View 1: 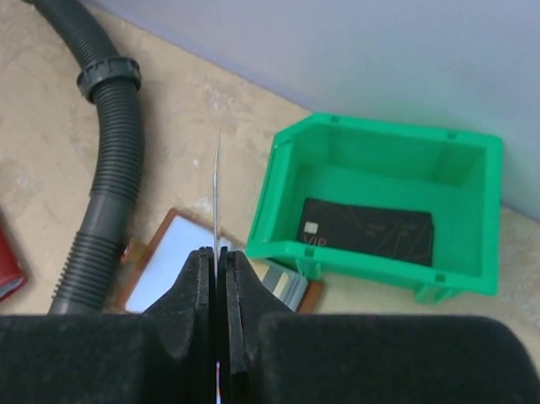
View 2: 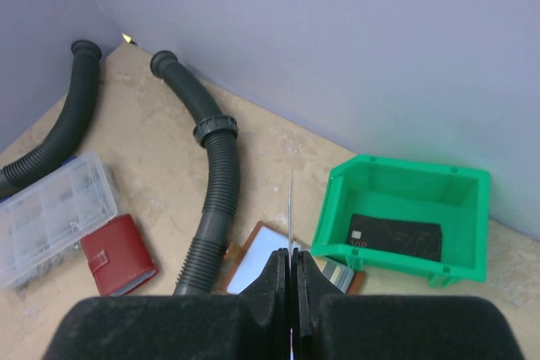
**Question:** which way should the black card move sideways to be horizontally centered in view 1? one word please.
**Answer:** Left.

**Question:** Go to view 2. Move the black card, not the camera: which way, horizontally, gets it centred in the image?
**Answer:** Left.

